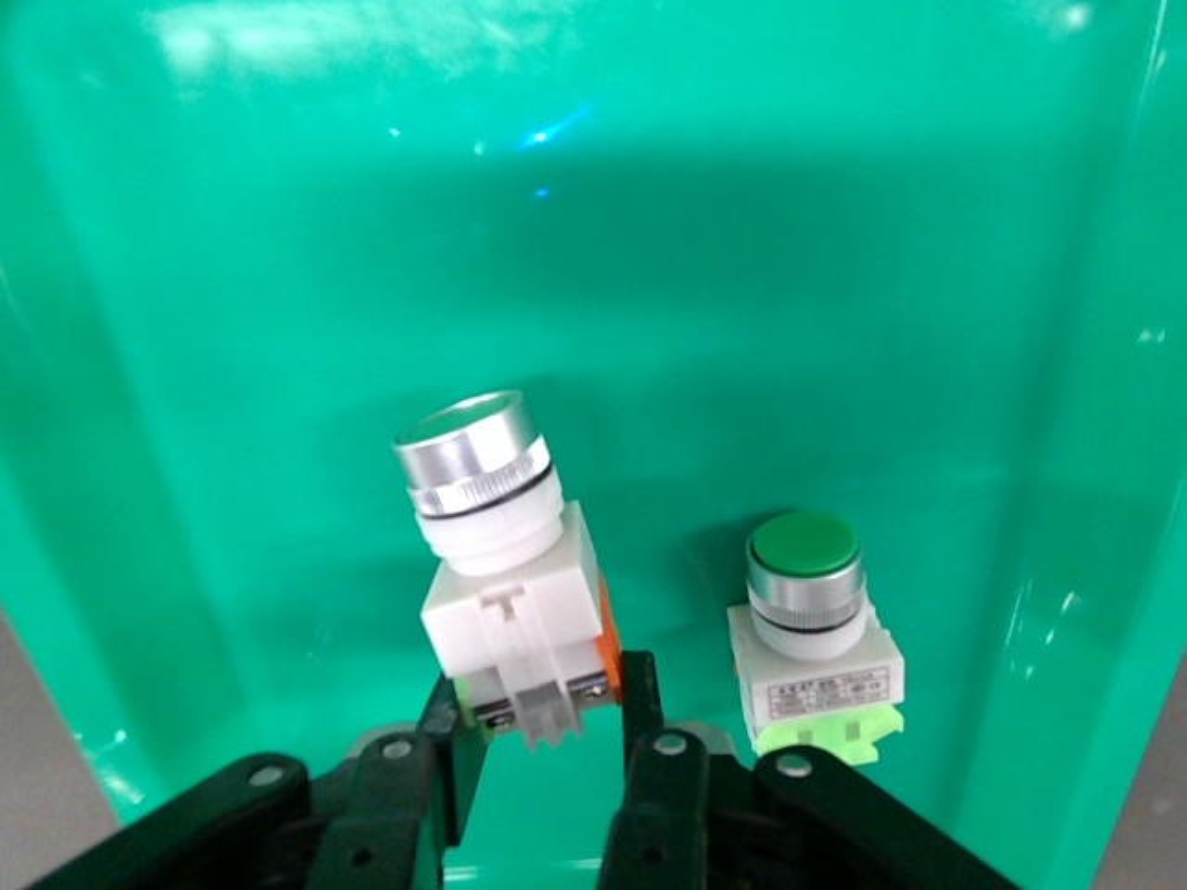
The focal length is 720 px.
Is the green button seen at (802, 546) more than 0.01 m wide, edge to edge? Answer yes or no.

Yes

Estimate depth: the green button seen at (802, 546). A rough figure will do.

0.17 m

